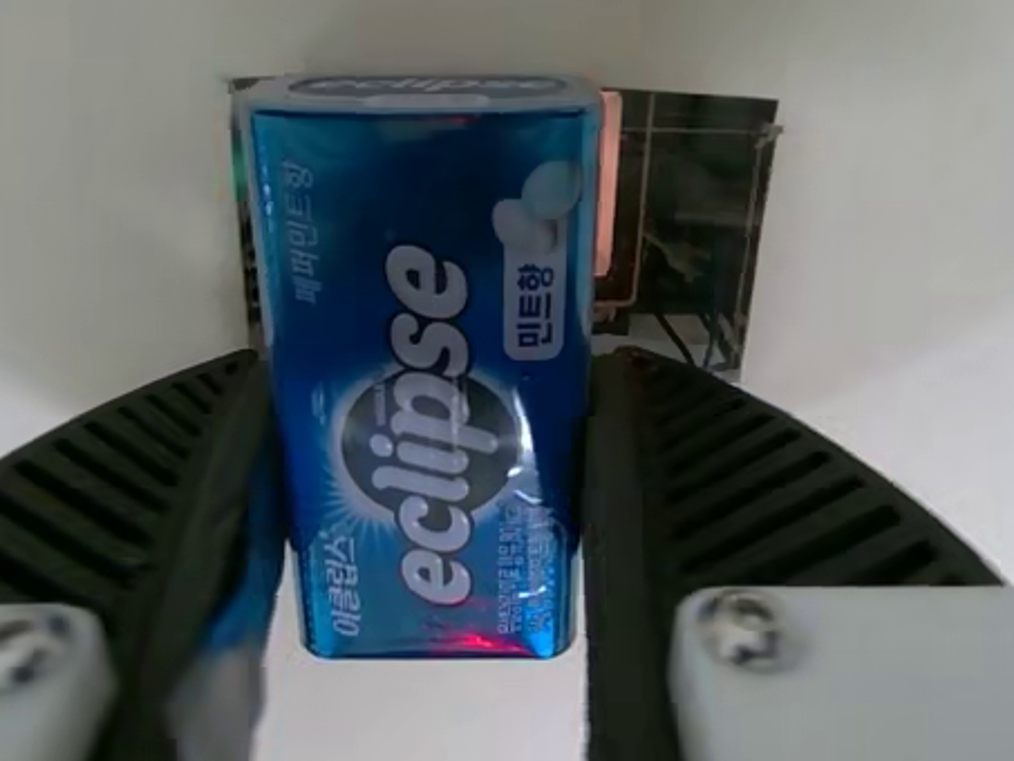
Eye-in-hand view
Q1. So which is further, the scanner at x=706, y=218 or the blue box at x=419, y=184?
A1. scanner

Q2. Report the point-to-point distance between the scanner at x=706, y=218 and the blue box at x=419, y=184. In mm, please. Roughly is fine.
A2. 42

Q3. The blue box at x=419, y=184: how long (mm)? Roughly is fine.
A3. 76

Q4. Would a 70 mm slot accommodate the blue box at x=419, y=184 widthwise?
A4. yes

